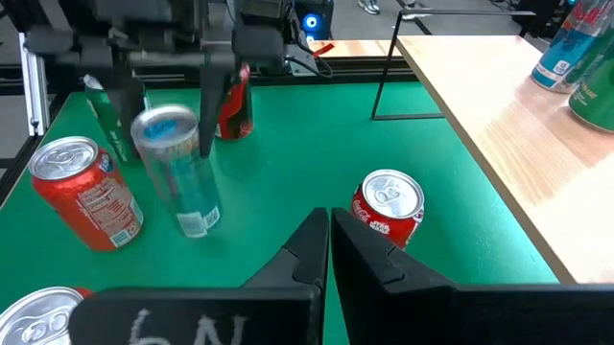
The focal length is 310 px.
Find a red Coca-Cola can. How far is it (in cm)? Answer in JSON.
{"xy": [389, 195], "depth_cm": 27.1}
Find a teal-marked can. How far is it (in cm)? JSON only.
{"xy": [165, 126], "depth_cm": 25.2}
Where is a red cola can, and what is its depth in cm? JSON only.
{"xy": [235, 123], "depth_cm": 45.0}
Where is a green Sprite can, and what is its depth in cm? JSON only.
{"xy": [591, 100], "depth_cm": 30.1}
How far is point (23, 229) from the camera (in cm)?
35.9
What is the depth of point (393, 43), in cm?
44.6
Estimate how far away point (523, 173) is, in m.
0.265
